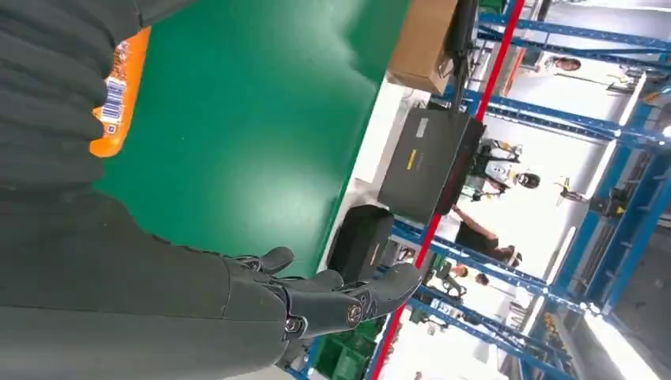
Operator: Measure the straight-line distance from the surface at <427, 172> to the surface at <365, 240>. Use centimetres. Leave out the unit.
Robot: 29.4
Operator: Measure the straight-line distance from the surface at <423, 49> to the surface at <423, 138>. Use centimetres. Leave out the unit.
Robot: 33.8
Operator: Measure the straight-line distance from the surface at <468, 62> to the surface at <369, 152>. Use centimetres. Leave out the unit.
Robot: 32.2
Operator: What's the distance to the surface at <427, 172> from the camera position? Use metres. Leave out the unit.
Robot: 1.058
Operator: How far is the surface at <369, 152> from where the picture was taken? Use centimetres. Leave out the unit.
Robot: 89.2
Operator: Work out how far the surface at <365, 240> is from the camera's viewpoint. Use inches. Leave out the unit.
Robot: 38.5
